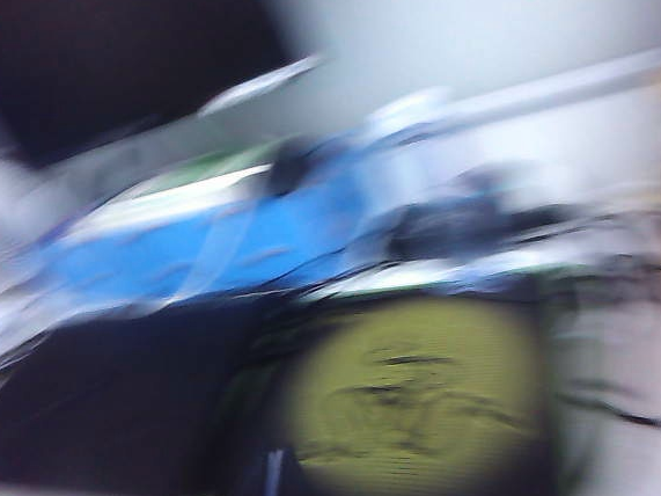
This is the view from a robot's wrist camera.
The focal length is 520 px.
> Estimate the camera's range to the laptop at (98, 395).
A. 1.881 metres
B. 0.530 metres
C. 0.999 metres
B
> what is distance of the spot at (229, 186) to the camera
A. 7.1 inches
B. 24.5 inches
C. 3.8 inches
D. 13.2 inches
B
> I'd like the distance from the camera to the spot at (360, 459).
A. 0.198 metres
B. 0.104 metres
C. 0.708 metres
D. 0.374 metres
D
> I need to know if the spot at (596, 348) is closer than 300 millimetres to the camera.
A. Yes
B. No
B
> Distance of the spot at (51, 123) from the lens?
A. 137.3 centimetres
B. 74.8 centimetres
B
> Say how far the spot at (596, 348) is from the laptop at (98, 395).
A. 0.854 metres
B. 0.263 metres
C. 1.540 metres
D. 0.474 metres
D
